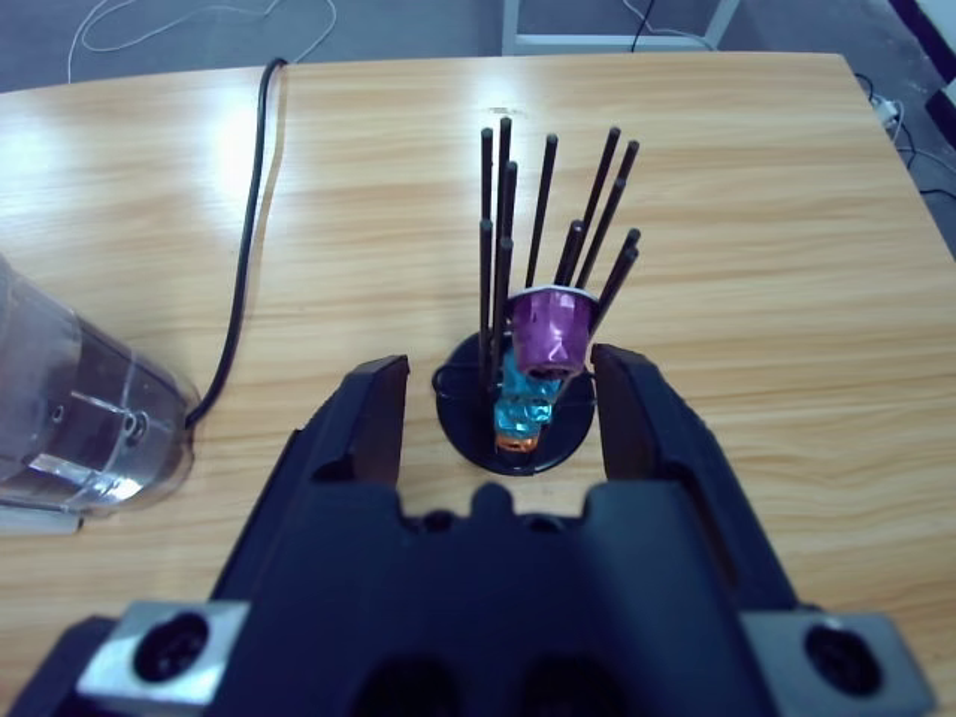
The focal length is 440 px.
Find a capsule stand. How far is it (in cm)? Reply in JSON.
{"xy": [466, 404], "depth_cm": 30.1}
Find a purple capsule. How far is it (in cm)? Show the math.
Location: (548, 327)
Opposite edges: (511, 331), (592, 331)
Span in the image = 592 - 511 = 81 px
Real span ≈ 2.8 cm
Distance = focal length × real span / span in the image = 440 × 2.8 / 81 = 15.2 cm
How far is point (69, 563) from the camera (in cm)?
26.8
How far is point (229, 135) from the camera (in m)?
0.393
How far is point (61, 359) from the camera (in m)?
0.195
